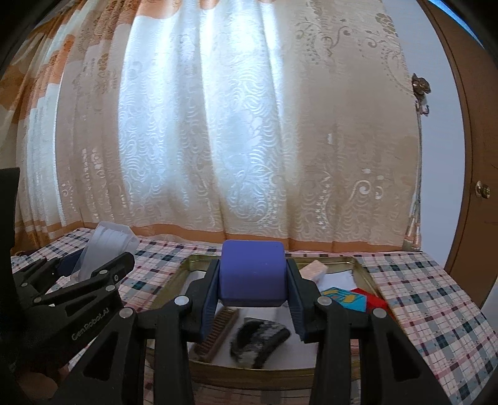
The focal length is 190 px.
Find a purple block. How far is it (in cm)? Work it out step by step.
Position in the image: (253, 276)
Edge pixels: (219, 272), (285, 274)
Size in pixels = √((285 - 219)² + (274 - 272)²) = 66 px
Physical size ≈ 3.8 cm
Distance from the camera = focal length × physical size / size in pixels = 190 × 3.8 / 66 = 10.9 cm
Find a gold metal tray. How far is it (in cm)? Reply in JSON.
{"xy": [218, 376], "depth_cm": 12.1}
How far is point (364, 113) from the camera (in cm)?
29.1
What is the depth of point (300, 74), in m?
0.302
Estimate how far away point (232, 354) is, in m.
0.172
